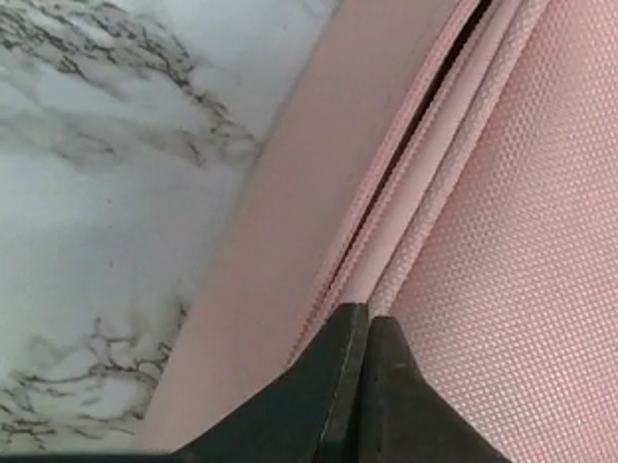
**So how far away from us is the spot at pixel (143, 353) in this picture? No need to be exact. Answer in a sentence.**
Its depth is about 0.25 m.

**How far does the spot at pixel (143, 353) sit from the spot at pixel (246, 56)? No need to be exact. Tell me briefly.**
Close to 0.10 m.

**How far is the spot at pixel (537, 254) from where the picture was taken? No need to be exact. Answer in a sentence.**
It's about 0.16 m away.

